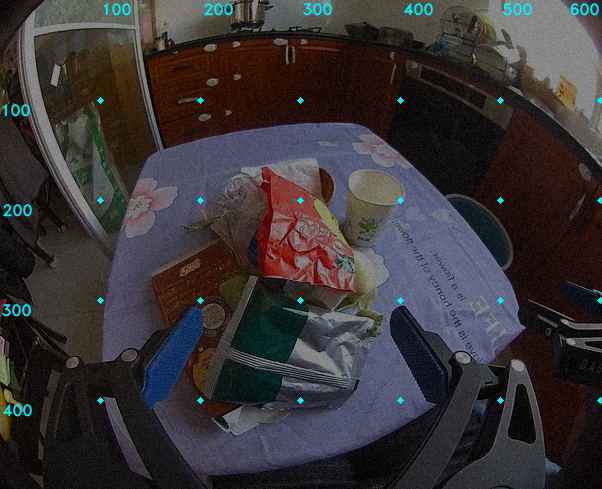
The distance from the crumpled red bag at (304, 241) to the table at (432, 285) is 8 inches.
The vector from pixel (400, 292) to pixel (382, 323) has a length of 2 inches.
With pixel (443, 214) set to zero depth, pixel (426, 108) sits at 16 inches.
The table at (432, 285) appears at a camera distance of 10 inches.
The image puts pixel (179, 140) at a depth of 49 inches.
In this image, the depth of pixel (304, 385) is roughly 6 inches.
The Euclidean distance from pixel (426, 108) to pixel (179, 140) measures 55 inches.
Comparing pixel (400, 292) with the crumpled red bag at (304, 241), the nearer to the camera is the crumpled red bag at (304, 241).
